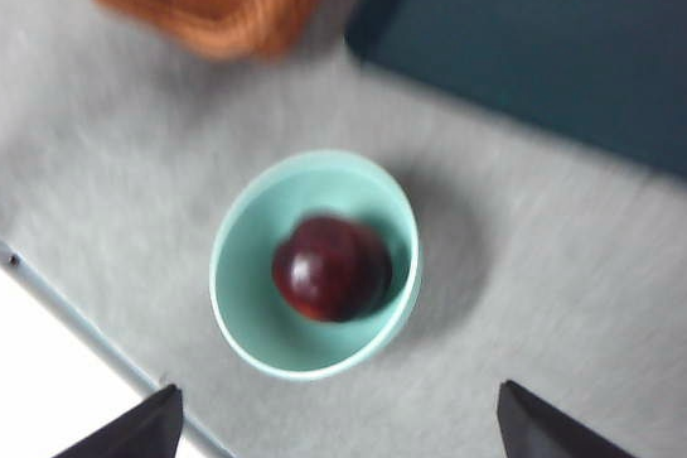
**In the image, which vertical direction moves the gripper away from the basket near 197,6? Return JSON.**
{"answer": "down"}

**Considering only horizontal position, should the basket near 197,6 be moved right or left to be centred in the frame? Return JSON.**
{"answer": "right"}

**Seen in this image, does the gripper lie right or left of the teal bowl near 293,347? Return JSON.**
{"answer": "right"}

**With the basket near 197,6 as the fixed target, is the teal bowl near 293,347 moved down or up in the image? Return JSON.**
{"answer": "up"}

